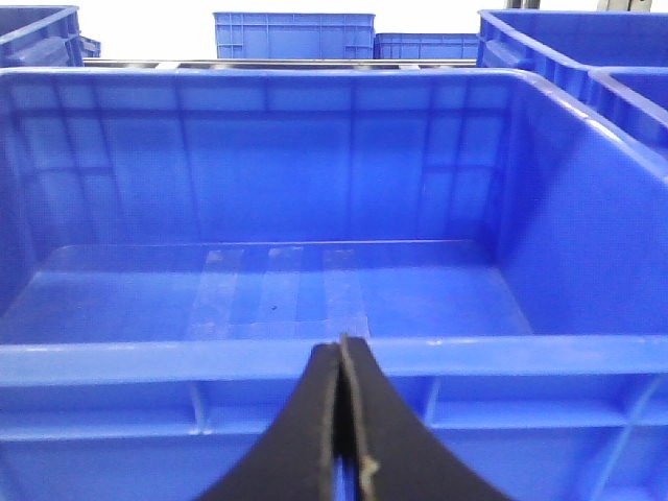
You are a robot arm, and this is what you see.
**Question:** Ranking the spot at (410, 263) and the blue crate at (157, 360) by distance from the camera, which comes out farther?
1. the blue crate at (157, 360)
2. the spot at (410, 263)
**Answer:** 2

**Question:** What's the distance to the spot at (21, 81) from the camera position?
1. 385 millimeters
2. 693 millimeters
**Answer:** 1

**Question:** Quick one: how much further out is the spot at (236, 307) than the spot at (198, 404)?
1. 232 millimeters
2. 364 millimeters
**Answer:** 1

**Question:** What depth does the camera see the spot at (204, 453) at?
1. 287 millimeters
2. 461 millimeters
3. 179 millimeters
4. 740 millimeters
**Answer:** 3

**Question:** How far is the spot at (204, 453) from the blue crate at (157, 360)?
1. 72 millimeters
2. 103 millimeters
3. 51 millimeters
**Answer:** 3

**Question:** please estimate depth for the spot at (158, 339)
1. 364 millimeters
2. 199 millimeters
**Answer:** 1

**Question:** Is the spot at (534, 259) in excess of 800 millimeters from the lens?
1. Yes
2. No
**Answer:** 2

